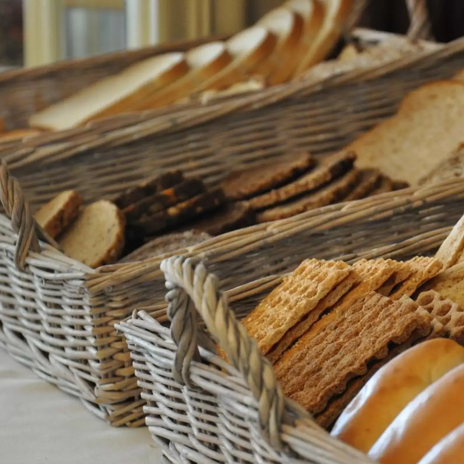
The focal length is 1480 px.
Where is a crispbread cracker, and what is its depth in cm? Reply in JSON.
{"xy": [348, 348], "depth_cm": 89.5}
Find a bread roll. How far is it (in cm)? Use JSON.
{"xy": [460, 402], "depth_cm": 77.2}
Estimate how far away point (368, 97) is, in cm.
152.5
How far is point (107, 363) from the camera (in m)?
1.02
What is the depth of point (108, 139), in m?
1.32
